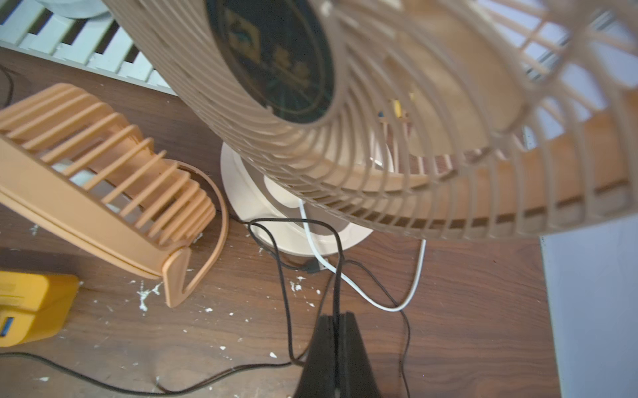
### What's the camera depth reading for pixel <198, 79>? Answer in centimetres. A rough figure will do. Answer in JSON.
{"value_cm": 10}

### I'm trying to tell which is farther from the camera, pixel <448, 154> or pixel <451, 311>. Answer in JSON.
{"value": "pixel <451, 311>"}

### i need the depth for pixel <575, 296>
Answer in centimetres. A rough figure will do. Answer in JSON.
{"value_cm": 35}

